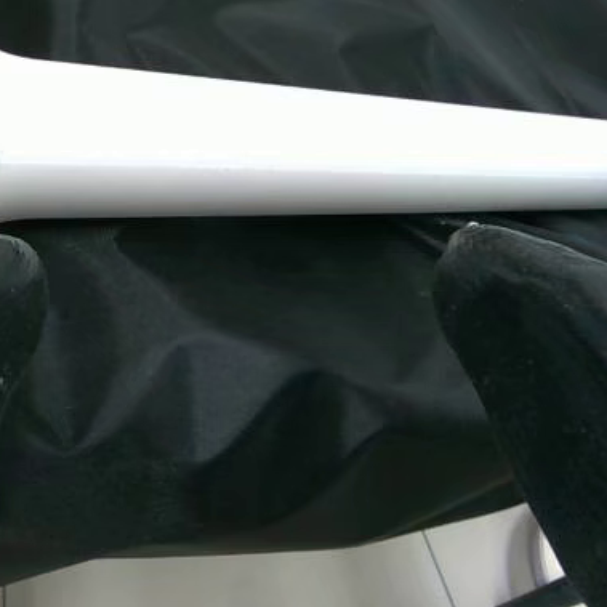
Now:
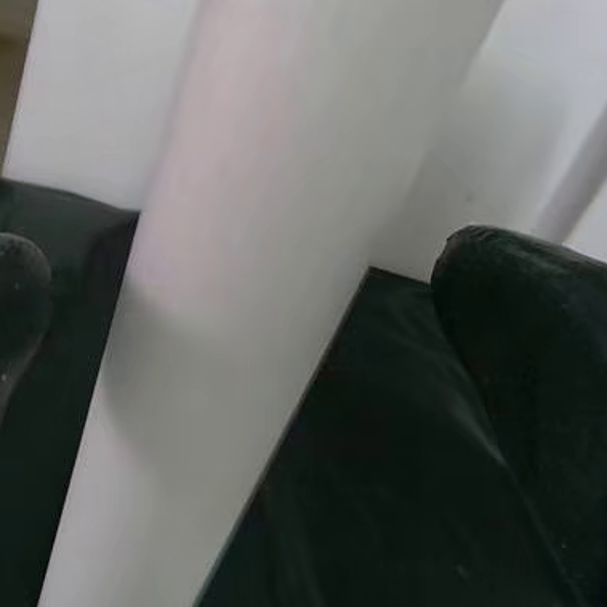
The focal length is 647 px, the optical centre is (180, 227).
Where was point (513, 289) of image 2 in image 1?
on the gripper
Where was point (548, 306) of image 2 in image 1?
on the gripper
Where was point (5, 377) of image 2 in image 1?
on the gripper
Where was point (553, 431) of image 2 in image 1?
on the gripper
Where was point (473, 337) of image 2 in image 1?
on the gripper
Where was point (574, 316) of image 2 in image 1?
on the gripper
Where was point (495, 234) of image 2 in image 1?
on the gripper
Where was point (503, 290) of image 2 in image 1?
on the gripper
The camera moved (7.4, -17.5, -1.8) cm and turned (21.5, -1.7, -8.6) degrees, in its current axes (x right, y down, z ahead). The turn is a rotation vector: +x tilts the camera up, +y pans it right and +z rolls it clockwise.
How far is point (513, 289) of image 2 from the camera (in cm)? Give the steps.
Same point in image 1: it moves with the camera, so can't triangulate
Depth by eye ≈ 8.0 cm
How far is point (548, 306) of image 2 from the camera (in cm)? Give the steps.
Same point in image 1: it moves with the camera, so can't triangulate
Depth by eye ≈ 7.2 cm
